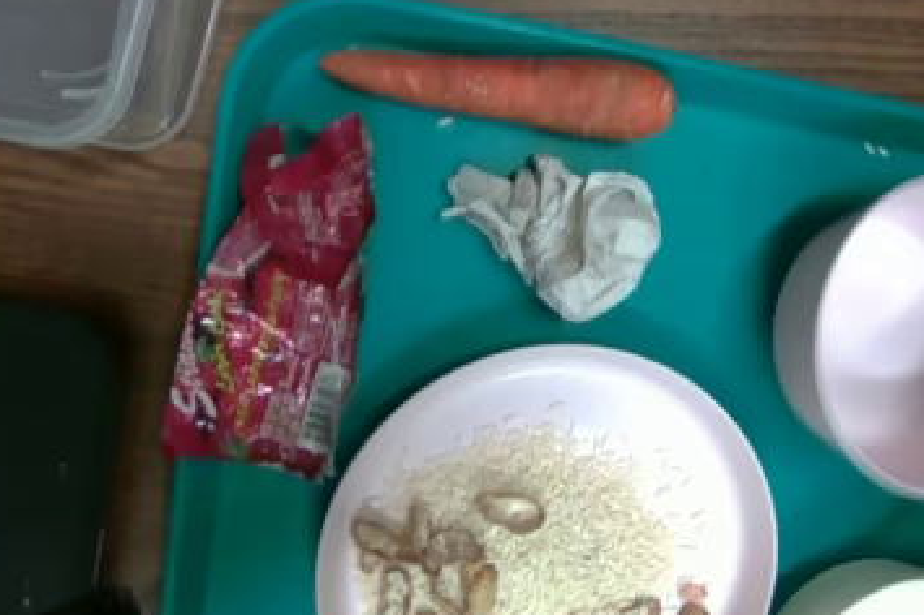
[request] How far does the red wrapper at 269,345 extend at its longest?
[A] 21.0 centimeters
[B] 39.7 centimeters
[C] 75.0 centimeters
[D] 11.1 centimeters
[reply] D
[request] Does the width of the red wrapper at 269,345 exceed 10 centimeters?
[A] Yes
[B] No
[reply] B
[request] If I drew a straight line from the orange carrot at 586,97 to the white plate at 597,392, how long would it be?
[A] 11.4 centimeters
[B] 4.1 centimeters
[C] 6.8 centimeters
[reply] A
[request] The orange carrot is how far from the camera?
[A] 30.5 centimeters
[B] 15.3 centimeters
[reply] A
